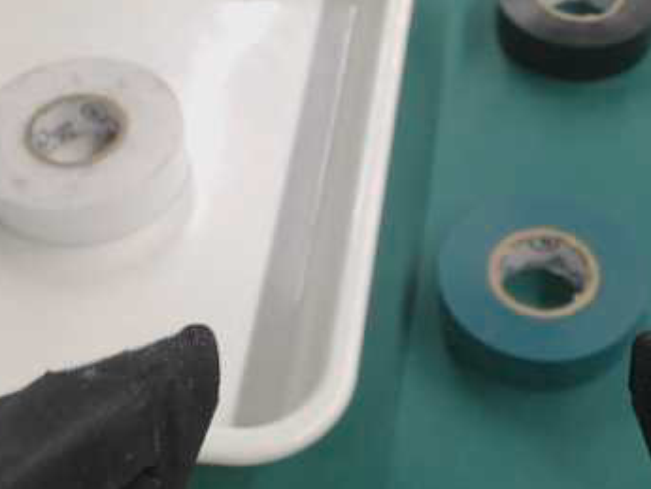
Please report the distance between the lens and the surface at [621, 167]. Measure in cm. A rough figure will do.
46 centimeters.
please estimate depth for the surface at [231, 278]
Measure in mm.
432 millimeters.
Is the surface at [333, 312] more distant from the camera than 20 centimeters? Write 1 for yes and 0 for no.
1
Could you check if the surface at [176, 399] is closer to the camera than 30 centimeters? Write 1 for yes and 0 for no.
1
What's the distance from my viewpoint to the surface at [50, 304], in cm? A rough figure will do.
43 centimeters.
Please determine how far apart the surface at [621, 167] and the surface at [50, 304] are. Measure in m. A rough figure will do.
0.22 meters.
